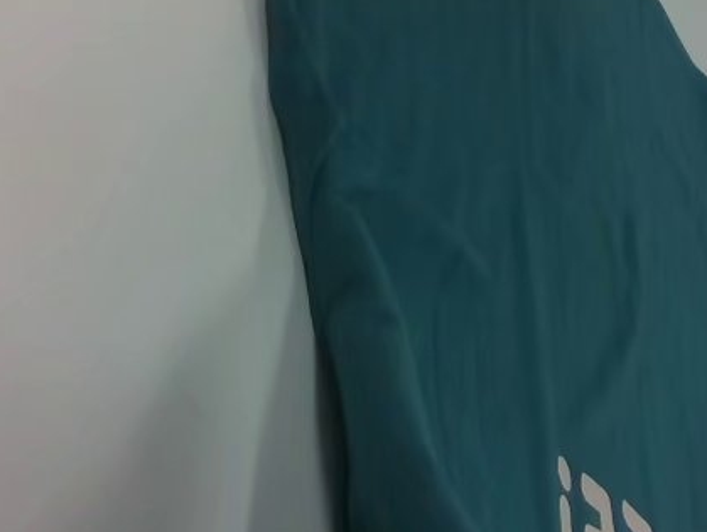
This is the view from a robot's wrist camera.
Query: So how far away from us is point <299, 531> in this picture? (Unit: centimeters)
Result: 24.3 cm
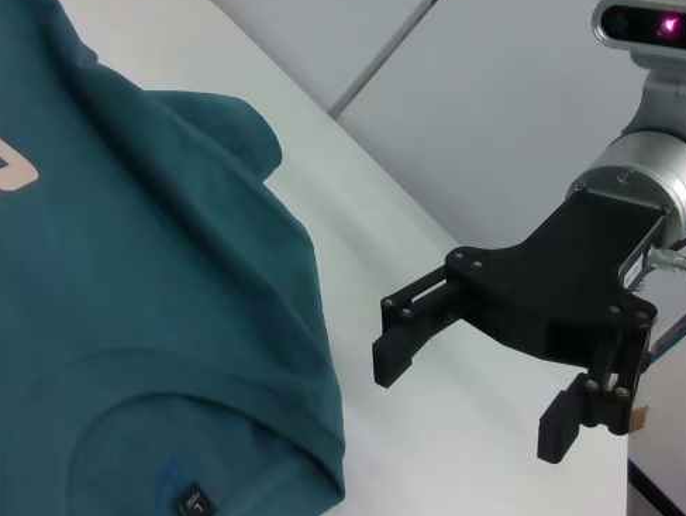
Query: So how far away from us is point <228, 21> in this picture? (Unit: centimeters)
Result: 83.4 cm
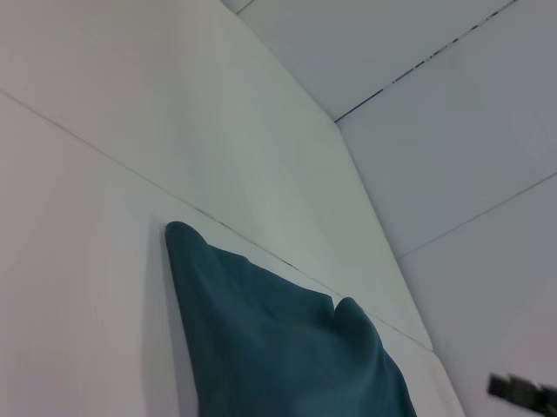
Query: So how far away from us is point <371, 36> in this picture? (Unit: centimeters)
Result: 103.4 cm
